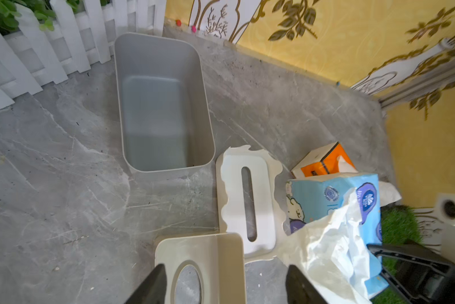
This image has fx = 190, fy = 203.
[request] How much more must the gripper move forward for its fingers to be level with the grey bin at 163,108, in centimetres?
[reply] 30.0 cm
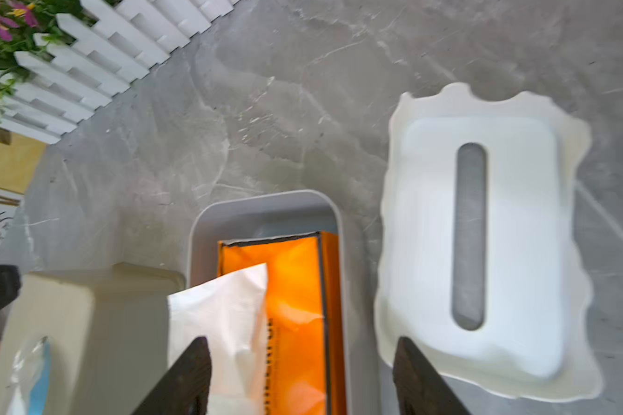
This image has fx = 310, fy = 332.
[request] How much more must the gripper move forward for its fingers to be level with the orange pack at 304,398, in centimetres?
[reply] 5.0 cm
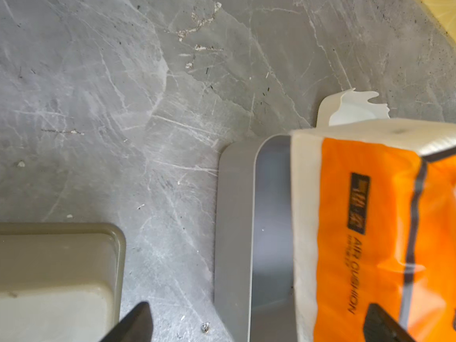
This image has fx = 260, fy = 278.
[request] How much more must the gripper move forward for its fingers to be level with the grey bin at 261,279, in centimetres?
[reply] 15.8 cm
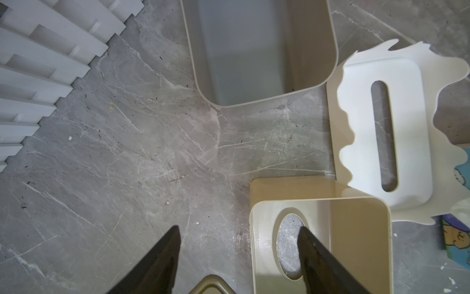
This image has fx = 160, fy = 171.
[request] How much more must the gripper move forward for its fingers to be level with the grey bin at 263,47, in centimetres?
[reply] 19.1 cm
